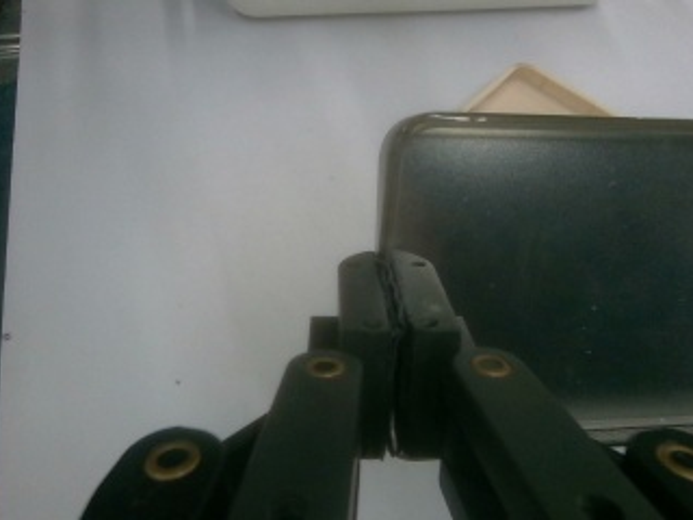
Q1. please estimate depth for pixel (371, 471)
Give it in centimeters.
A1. 16.8 centimeters or so.

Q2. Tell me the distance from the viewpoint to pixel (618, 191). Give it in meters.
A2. Roughly 0.128 meters.

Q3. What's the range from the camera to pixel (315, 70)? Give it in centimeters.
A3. 26.7 centimeters.

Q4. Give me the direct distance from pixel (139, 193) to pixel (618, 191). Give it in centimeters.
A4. Around 18.9 centimeters, point to point.

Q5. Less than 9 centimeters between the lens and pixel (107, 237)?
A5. no

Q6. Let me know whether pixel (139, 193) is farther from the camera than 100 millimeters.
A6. yes

